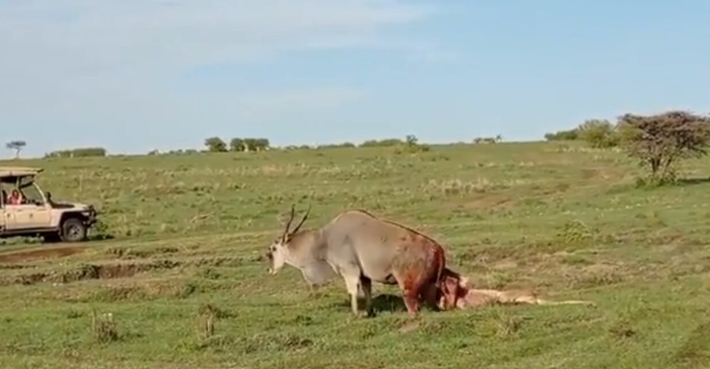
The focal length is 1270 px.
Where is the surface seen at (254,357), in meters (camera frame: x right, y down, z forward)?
(-1.07, 1.84, 13.44)

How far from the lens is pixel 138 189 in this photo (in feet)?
163

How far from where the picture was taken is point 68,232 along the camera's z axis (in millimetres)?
32240

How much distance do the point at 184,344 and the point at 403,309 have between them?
3.29 m

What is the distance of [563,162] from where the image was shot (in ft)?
197

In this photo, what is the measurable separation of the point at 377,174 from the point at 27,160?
2541 cm

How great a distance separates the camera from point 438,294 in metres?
15.8

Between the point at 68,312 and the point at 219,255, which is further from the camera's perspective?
the point at 219,255

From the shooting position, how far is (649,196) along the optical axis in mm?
35167

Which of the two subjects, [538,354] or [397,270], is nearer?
[538,354]

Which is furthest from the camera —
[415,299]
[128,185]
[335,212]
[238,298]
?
[128,185]

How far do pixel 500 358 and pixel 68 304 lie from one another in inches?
318

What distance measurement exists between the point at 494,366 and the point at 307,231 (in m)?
5.23

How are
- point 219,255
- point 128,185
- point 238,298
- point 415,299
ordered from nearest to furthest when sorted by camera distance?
point 415,299 → point 238,298 → point 219,255 → point 128,185

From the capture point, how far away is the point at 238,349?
45.7 feet

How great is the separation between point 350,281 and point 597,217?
13967mm

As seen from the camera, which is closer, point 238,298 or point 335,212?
point 238,298

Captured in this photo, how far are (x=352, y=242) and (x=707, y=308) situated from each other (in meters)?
4.38

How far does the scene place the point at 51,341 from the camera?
14807mm

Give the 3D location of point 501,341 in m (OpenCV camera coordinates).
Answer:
(1.56, 1.67, 13.51)

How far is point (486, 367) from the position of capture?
1220 cm

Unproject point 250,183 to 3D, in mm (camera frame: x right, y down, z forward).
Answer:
(-4287, -47, 52088)

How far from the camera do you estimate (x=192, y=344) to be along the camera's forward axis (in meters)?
14.1
